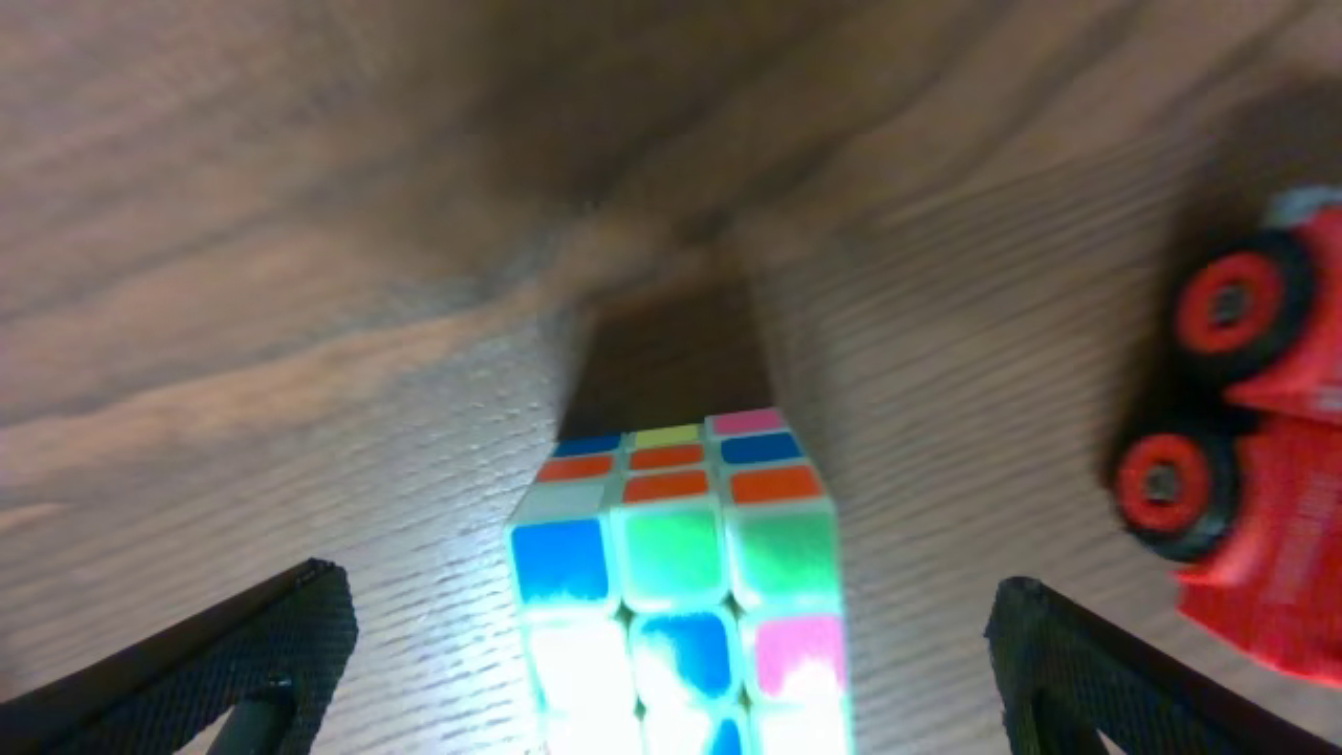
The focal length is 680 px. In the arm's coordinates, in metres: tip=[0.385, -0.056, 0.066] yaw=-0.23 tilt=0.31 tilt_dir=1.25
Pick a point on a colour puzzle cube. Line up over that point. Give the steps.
Colour puzzle cube: at (674, 531)
Going straight down, the gripper lands at: (660, 567)
Gap right in the picture ≈ 0.003 m
Gap up in the picture ≈ 0.006 m
Picture right, in the arm's axes = (cos(yaw), sin(yaw)) = (cos(-0.23), sin(-0.23)) = (0.974, -0.228)
Picture up, in the arm's axes = (-sin(yaw), cos(yaw)) = (0.228, 0.974)
Move = gap right · picture right + gap up · picture up = 0.003 · (0.974, -0.228) + 0.006 · (0.228, 0.974) = (0.004, 0.005) m
Target = tip + move = (0.385, -0.056) + (0.004, 0.005) = (0.389, -0.051) m
Length of the move = √(0.004² + 0.005²) = 0.006 m
Lined up before moving (within 0.02 m)? 0.006 < 0.02, so yes
